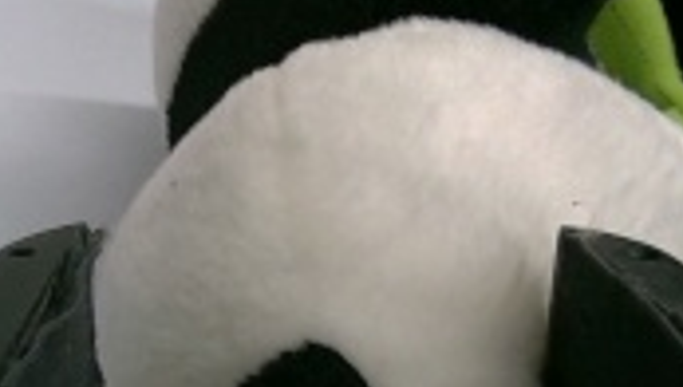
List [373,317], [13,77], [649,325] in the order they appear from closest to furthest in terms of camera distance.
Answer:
1. [649,325]
2. [373,317]
3. [13,77]

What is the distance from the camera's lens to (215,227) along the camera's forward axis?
0.122 metres

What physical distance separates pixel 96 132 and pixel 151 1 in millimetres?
85

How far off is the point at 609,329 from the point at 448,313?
3.5cm

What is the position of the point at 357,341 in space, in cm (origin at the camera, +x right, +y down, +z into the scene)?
(0.2, 2.1, 12.0)

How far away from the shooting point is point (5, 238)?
0.200m

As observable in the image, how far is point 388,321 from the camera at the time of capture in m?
0.121

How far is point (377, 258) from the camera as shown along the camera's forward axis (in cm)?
12.2

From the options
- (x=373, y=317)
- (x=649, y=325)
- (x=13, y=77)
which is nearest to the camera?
(x=649, y=325)

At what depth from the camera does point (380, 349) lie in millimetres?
121

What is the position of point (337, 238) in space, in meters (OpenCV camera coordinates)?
(-0.001, 0.006, 0.121)

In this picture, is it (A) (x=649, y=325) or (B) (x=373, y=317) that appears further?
(B) (x=373, y=317)

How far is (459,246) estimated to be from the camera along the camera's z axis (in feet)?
0.405

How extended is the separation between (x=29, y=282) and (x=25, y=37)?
0.636 ft

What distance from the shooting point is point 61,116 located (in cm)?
24.1

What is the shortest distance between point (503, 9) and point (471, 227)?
0.048 metres

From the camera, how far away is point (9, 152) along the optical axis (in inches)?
8.67

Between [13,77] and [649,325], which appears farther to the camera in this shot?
[13,77]

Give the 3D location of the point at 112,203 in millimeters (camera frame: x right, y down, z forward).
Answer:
(-63, 3, 231)

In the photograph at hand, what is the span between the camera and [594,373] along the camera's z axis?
9.3 centimetres
